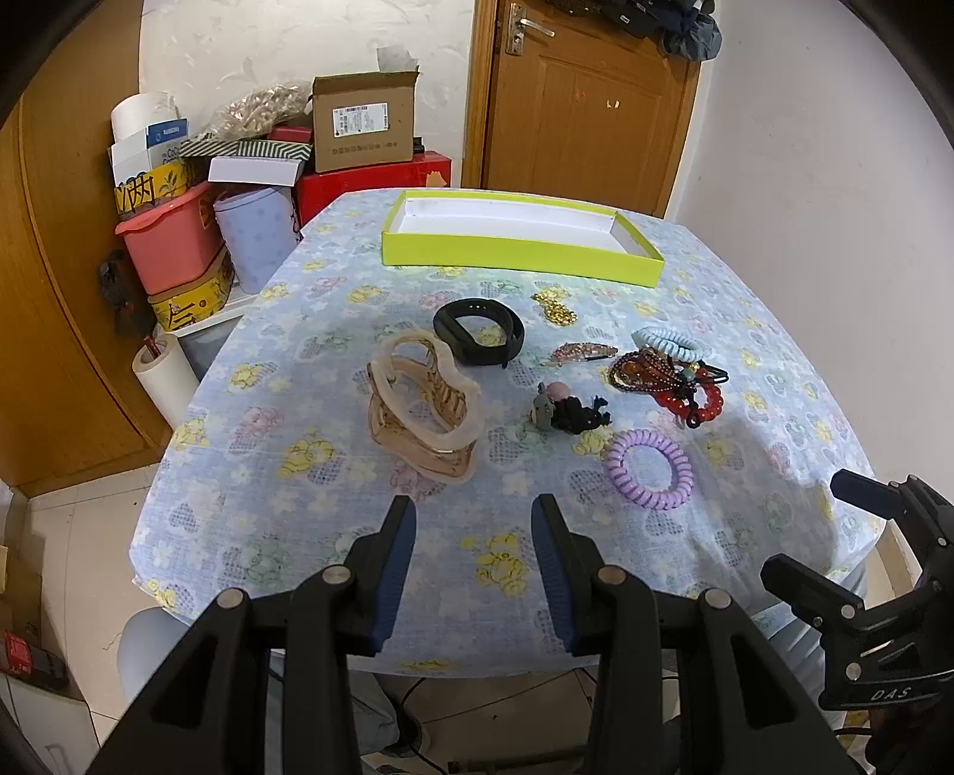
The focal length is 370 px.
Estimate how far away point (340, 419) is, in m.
0.197
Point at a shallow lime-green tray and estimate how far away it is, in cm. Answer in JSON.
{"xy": [548, 243], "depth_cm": 30.2}
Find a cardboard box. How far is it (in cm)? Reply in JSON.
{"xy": [362, 111], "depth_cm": 61.2}
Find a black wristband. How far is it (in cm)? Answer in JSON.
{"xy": [471, 353], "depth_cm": 22.4}
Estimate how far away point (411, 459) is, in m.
0.177
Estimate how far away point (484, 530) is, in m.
0.161
